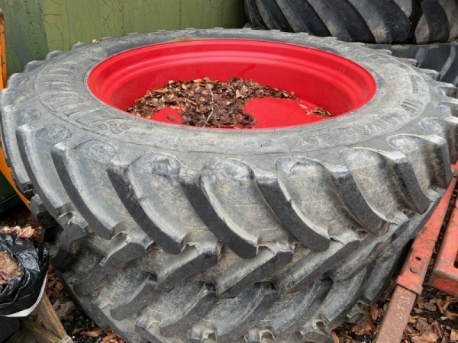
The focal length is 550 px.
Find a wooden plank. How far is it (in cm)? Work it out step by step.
Location: (49, 317)
Edge pixels: (40, 299), (62, 338)
Size in pixels = √((62 − 40)² + (338 − 299)²) = 45 px
Actual size ≈ 14.9 cm
Depth = focal length × actual size ÷ size in pixels = 550 × 14.9 ÷ 45 = 182.1 cm
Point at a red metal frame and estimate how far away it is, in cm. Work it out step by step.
Location: (246, 64)
Edge pixels: (92, 71), (376, 87)
Size in pixels = √((376 − 92)² + (87 − 71)²) = 284 px
Actual size ≈ 127.3 cm
Depth = focal length × actual size ÷ size in pixels = 550 × 127.3 ÷ 284 = 246.5 cm
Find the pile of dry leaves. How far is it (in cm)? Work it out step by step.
Location: (211, 102)
Edge pixels: (127, 110), (327, 111)
Size in pixels = √((327 − 127)² + (111 − 110)²) = 200 px
Actual size ≈ 90.1 cm
Depth = focal length × actual size ÷ size in pixels = 550 × 90.1 ÷ 200 = 247.8 cm
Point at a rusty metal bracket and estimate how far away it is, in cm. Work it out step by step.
Location: (425, 245)
Edge pixels: (407, 288), (457, 166)
Size in pixels = √((457 − 407)² + (288 − 166)²) = 132 px
Actual size ≈ 46.0 cm
Depth = focal length × actual size ÷ size in pixels = 550 × 46.0 ÷ 132 = 191.7 cm
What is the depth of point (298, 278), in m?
1.637
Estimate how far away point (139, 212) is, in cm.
149.8
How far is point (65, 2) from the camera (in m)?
2.258
